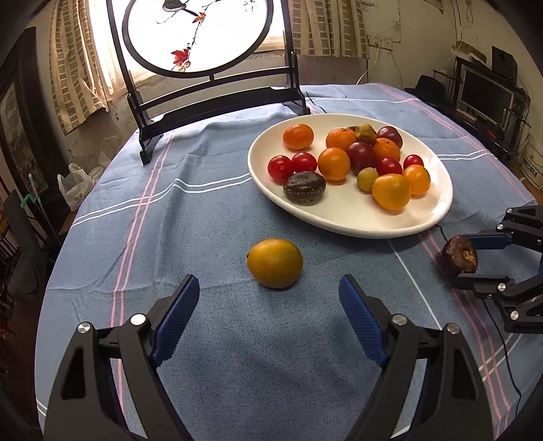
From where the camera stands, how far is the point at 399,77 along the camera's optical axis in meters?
0.889

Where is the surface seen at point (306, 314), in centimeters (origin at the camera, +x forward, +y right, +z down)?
(14.1, 2.8, 6.7)

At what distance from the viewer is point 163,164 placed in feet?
1.053

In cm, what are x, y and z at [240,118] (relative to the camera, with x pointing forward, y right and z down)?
(42.2, -6.3, -23.5)

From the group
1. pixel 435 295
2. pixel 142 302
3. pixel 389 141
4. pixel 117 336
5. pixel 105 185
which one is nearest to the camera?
pixel 117 336

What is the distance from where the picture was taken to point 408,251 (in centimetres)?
16.3

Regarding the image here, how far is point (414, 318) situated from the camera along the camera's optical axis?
0.121m

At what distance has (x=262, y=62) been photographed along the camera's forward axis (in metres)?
0.840

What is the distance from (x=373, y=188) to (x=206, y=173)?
22.0 centimetres

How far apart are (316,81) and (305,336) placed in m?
1.220

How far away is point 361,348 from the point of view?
4.57 inches

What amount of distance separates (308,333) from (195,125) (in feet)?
1.529

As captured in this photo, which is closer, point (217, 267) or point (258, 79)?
point (217, 267)

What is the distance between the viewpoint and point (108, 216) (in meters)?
0.245

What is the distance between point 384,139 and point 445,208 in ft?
0.397

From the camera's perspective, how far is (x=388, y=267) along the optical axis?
157 millimetres

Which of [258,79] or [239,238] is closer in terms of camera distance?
[239,238]

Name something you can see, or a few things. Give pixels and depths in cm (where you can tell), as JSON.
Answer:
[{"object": "round painted screen", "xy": [193, 30]}, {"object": "yellow-orange citrus fruit", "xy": [275, 262], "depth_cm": 14.3}]
